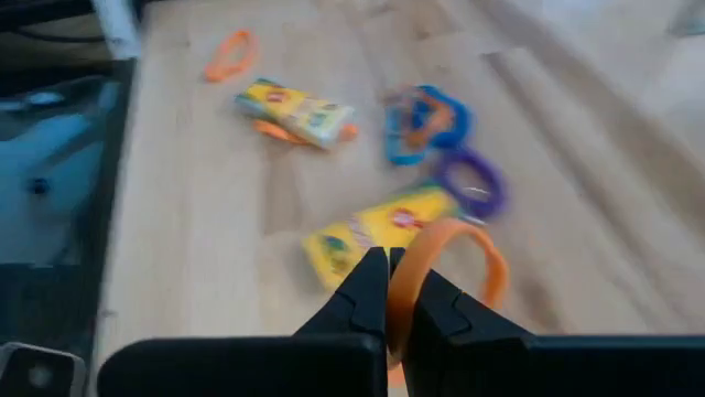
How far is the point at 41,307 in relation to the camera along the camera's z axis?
0.19 metres

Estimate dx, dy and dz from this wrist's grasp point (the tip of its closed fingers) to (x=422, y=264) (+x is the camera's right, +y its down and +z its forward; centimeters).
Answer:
(0.4, -0.3, -2.9)

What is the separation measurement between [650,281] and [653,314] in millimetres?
20

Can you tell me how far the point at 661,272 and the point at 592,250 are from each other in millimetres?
38

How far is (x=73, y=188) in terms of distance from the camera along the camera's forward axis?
286 millimetres

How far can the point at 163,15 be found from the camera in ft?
1.32

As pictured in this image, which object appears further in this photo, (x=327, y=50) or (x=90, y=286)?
(x=327, y=50)

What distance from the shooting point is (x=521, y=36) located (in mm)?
341

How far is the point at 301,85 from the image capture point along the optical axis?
32.0cm

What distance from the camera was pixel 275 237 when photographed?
236 millimetres

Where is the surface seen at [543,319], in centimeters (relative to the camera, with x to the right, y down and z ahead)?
(10.2, 6.8, 19.7)

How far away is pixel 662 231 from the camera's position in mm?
221

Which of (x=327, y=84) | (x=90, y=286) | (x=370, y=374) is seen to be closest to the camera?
(x=370, y=374)

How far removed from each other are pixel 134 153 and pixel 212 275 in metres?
0.14

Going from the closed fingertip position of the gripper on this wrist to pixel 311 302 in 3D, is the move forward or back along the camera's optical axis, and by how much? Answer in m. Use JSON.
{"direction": "forward", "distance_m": 0.101}

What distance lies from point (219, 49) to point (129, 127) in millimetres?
118

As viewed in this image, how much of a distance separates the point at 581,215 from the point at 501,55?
0.17 meters

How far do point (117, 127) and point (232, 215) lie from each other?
5.96 inches

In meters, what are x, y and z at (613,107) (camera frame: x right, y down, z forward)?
(0.202, -0.072, 0.282)

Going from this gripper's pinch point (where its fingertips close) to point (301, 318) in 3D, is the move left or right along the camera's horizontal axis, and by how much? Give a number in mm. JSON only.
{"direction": "left", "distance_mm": 45}

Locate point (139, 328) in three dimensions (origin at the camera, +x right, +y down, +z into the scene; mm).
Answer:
(-130, 77, 208)

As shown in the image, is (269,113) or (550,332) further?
(269,113)

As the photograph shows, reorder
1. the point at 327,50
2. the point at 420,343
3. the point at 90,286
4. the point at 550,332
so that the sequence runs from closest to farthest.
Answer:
the point at 420,343 → the point at 550,332 → the point at 90,286 → the point at 327,50

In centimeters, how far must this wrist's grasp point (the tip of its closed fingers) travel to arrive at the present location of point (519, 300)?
13.0

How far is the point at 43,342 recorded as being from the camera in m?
0.19

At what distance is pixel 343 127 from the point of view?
10.88 inches

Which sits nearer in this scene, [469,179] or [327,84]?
[469,179]
